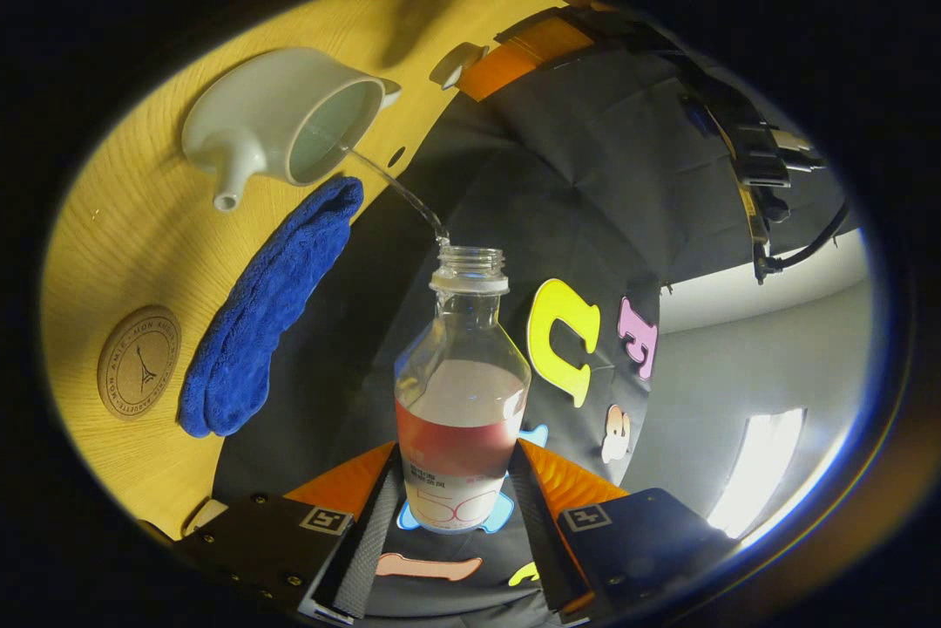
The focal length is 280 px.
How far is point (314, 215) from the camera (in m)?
0.25
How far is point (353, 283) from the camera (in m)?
0.50
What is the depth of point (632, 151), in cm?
61.8
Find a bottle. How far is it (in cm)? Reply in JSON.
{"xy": [462, 369], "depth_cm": 10.0}
